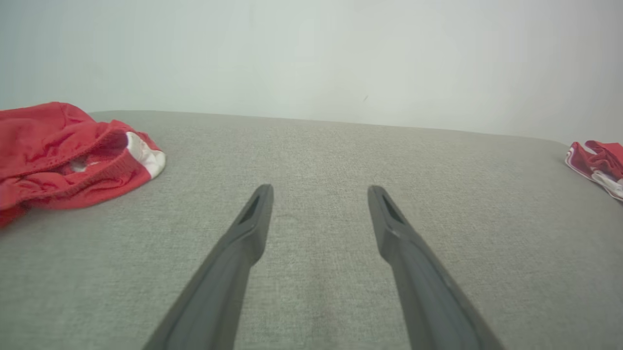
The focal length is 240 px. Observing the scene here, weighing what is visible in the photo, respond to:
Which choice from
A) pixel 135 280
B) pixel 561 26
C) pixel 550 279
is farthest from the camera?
pixel 561 26

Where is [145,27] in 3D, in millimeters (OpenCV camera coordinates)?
(-318, -297, 431)

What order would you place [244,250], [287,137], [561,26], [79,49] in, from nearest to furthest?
[244,250], [287,137], [79,49], [561,26]

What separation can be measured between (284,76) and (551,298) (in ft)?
1.769

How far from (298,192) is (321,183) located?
0.030 meters

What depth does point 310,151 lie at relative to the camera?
0.297 metres

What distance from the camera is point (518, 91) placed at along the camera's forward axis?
621mm

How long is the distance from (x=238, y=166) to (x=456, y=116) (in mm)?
636

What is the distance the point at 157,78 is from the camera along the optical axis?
1.590 feet

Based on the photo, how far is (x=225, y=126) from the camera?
33.9cm

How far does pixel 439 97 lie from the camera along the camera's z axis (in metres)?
0.601

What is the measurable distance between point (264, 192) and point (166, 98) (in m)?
0.544

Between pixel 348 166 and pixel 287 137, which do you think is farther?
pixel 287 137

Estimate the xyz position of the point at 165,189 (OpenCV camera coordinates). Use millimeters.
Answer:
(-137, 5, 216)

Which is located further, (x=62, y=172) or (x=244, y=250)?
(x=62, y=172)

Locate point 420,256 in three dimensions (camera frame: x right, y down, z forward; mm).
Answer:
(32, 22, 70)

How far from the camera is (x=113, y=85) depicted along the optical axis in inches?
18.85

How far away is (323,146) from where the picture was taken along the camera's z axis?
1.034ft

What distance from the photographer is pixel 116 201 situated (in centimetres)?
20.0

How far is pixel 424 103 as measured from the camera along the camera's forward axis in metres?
0.607

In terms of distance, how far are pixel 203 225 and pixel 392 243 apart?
160 millimetres

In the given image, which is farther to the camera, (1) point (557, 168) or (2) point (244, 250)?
(1) point (557, 168)

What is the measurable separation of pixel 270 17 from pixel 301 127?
257 mm
